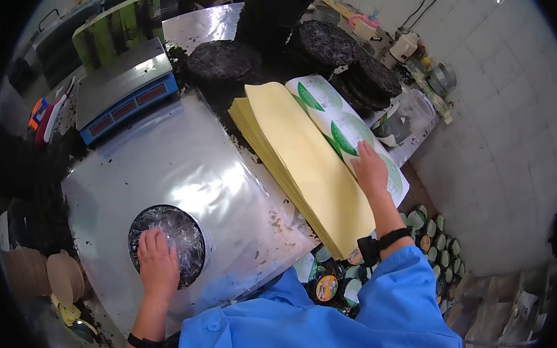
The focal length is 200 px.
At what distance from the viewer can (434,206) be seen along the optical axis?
4.392 feet

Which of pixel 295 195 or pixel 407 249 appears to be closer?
pixel 407 249

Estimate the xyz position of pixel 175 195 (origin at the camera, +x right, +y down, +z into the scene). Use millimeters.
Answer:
(-251, 53, 435)

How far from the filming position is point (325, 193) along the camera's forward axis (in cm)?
45.3

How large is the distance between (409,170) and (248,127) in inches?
63.52

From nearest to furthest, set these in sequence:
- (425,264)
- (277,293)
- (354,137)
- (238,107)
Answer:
(425,264), (277,293), (238,107), (354,137)

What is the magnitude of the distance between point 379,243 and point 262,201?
0.282 metres

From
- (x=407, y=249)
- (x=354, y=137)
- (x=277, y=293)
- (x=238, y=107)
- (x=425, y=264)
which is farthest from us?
(x=354, y=137)

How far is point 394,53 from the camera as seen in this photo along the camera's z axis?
908 millimetres

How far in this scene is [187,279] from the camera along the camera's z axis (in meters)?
0.328

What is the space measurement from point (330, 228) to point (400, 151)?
43.0 centimetres

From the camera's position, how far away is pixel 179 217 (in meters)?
0.364

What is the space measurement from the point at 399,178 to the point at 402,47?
0.974m

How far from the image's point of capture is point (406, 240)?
1.034ft

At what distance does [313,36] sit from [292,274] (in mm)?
712

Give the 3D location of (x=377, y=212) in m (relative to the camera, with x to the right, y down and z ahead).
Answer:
(0.212, 0.082, 0.380)

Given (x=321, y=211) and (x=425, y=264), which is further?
(x=321, y=211)

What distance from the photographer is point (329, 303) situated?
818 mm

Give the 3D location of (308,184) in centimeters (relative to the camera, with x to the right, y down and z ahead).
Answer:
(6.8, 2.4, 44.8)

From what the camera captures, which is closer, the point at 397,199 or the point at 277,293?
the point at 277,293

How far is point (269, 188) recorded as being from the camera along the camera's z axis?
0.480m

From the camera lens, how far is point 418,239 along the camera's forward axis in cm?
115.4

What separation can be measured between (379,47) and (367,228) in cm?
115.8
